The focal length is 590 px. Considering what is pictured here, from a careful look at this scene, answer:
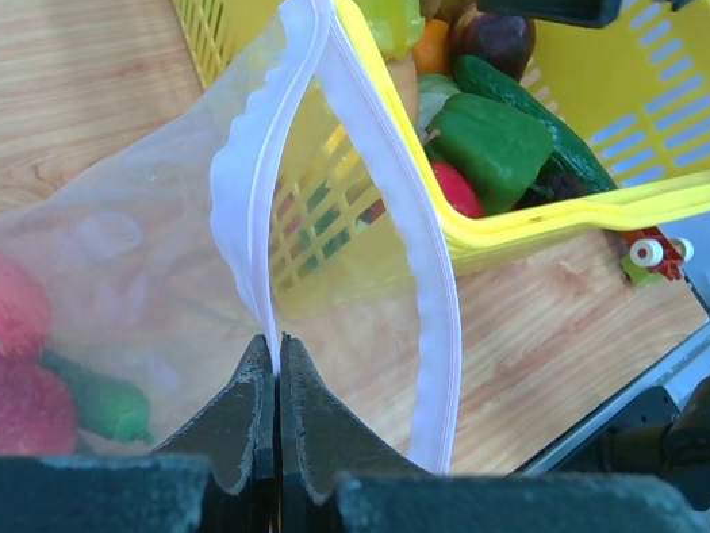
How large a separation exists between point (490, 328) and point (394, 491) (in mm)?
528

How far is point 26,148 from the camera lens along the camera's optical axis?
1.345 ft

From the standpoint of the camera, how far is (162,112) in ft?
1.556

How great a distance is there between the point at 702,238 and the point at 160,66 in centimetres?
65.0

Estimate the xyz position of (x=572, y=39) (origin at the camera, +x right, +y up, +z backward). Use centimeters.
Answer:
(17.7, 18.6, -50.8)

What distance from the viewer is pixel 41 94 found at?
431 millimetres

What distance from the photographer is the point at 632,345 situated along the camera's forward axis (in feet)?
2.043

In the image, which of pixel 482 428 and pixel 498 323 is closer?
pixel 482 428

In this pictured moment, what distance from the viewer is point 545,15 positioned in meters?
0.324

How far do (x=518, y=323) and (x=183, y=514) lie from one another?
21.93 inches

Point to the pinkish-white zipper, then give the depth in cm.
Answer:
(234, 202), 13.3 cm

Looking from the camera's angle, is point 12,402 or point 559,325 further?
point 559,325

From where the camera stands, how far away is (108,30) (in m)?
0.479

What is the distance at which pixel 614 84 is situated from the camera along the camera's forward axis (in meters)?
0.490

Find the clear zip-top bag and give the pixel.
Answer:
[133,249]

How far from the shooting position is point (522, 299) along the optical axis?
22.73 inches

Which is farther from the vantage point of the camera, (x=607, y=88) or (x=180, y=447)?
(x=607, y=88)

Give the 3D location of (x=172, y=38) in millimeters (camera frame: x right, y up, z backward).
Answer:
(-162, 202, -505)

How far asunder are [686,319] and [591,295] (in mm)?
133
